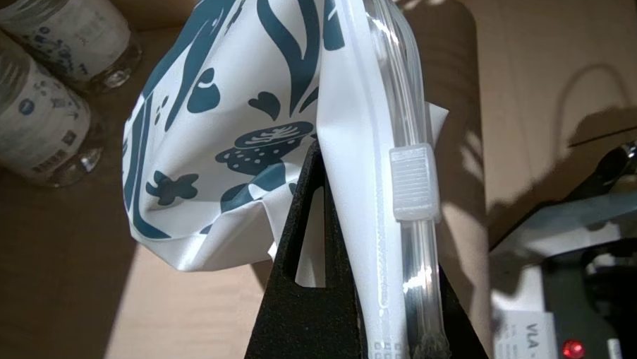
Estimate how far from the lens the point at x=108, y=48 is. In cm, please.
around 33.2 cm
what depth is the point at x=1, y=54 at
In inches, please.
around 10.0 in
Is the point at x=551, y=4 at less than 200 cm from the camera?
yep
